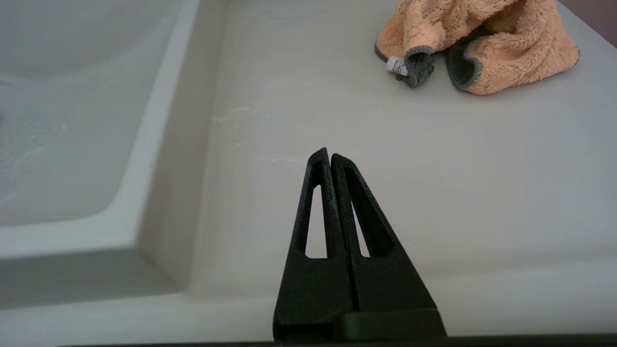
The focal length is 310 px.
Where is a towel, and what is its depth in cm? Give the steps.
Position in the image: (482, 44)
Opposite edges: (375, 47), (577, 47)
Size in the image = 577 - 375 = 202 px
Physical size ≈ 16.8 cm
Depth = focal length · physical size / size in the image = 310 · 16.8 / 202 = 25.8 cm
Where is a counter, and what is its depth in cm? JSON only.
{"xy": [361, 120], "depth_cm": 25.5}
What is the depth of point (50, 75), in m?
0.36
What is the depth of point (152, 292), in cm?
18.7
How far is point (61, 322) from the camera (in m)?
0.18
